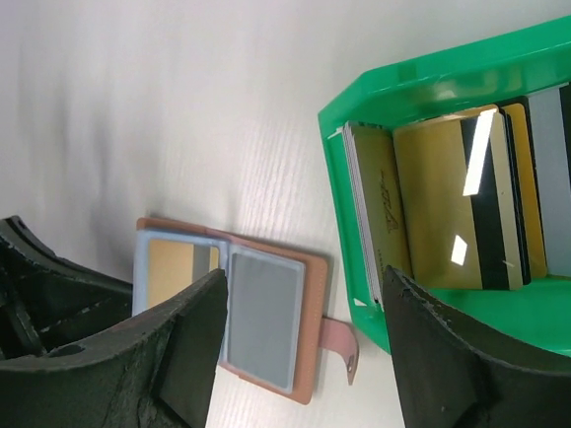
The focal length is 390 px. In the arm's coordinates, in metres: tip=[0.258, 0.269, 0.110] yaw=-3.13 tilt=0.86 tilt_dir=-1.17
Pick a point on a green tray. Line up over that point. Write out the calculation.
Green tray: at (570, 319)
Where the gripper would land: (353, 253)
Gap right in the image ≈ 0.096 m
Gap up in the image ≈ -0.017 m
Image right, in the arm's axes = (cos(yaw), sin(yaw)) = (cos(-3.13), sin(-3.13)) = (-1.000, -0.012)
Image up, in the arm's axes = (-sin(yaw), cos(yaw)) = (0.012, -1.000)
Move = gap right · image right + gap up · image up = 0.096 · (-1.000, -0.012) + (-0.017) · (0.012, -1.000) = (-0.096, 0.016) m
Target = tip + move = (0.258, 0.269) + (-0.096, 0.016) = (0.162, 0.285) m
Length of the move = √((-0.096)² + 0.016²) = 0.097 m
Lined up to begin with (within 0.02 m)? 0.097 ≥ 0.02, so no
